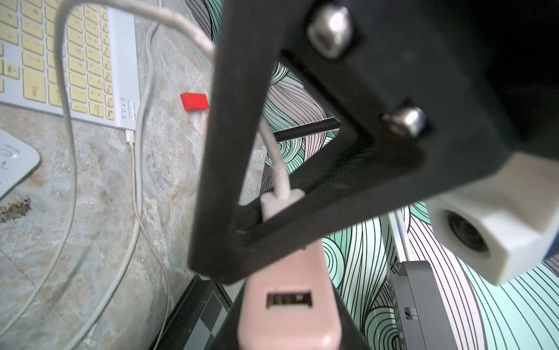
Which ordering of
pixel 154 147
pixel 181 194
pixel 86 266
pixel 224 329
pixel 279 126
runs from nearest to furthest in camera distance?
pixel 224 329
pixel 86 266
pixel 154 147
pixel 181 194
pixel 279 126

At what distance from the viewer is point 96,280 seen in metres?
0.228

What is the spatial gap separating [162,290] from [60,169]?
0.200 meters

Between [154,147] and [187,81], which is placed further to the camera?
[187,81]

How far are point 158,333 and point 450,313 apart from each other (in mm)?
520

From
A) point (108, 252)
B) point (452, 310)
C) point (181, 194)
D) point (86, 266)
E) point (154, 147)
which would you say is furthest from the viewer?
point (452, 310)

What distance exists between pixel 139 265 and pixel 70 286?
0.070 meters

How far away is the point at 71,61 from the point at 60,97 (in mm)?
46

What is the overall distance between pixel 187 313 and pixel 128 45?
39.2 cm

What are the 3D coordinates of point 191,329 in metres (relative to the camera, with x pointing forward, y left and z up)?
(0.289, 0.138, -0.215)

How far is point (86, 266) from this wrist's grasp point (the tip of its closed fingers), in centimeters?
26.2

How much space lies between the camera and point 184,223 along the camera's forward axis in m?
0.354

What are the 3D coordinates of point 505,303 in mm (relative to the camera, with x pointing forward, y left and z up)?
(367, -415, -228)

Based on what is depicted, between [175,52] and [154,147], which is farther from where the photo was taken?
[175,52]

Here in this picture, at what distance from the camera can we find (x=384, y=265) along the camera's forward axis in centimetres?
46.0

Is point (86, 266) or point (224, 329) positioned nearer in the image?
point (224, 329)

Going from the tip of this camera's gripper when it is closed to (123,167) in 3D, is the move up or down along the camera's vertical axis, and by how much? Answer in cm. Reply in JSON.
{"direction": "up", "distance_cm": 5.8}

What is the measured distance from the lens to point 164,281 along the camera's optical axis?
0.996 ft

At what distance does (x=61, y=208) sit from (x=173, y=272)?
6.69 inches

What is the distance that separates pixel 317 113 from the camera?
703 millimetres

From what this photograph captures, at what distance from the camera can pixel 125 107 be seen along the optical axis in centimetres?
28.4

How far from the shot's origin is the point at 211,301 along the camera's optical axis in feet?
1.083

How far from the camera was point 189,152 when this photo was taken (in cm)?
38.9

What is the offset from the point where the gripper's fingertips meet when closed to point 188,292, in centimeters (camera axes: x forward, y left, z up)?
(23.1, 16.1, -13.6)

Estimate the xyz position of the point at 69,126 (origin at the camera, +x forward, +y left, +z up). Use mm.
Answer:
(224, 247, 49)

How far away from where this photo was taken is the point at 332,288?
0.063m

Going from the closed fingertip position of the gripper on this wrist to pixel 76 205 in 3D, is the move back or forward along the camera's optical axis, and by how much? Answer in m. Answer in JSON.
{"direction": "forward", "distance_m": 0.125}
